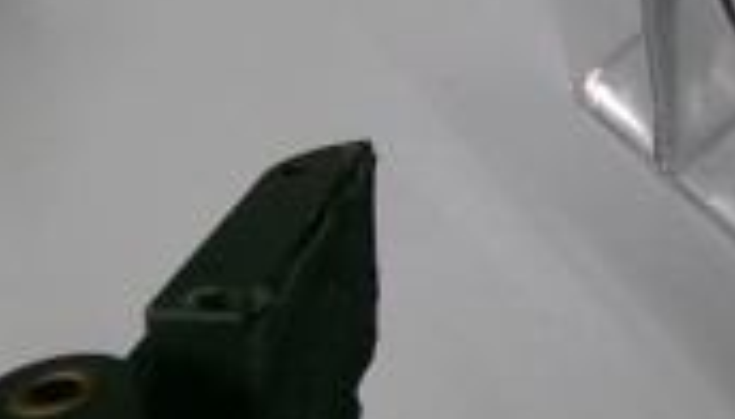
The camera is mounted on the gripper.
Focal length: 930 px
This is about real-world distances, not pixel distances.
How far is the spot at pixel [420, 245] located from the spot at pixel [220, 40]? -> 114 mm or so.
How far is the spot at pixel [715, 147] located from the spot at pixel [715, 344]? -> 50 mm or so.
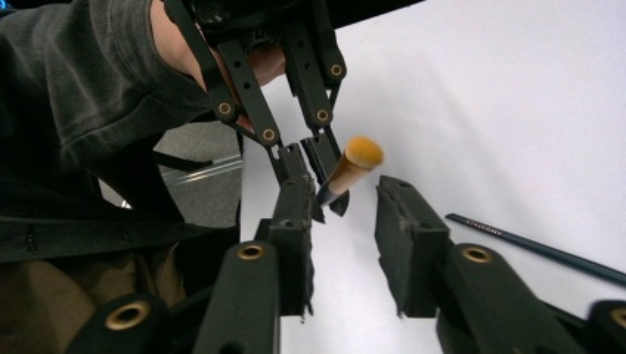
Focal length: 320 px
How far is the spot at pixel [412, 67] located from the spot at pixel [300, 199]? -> 328 mm or so.
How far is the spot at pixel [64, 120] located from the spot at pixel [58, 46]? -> 64 mm or so.
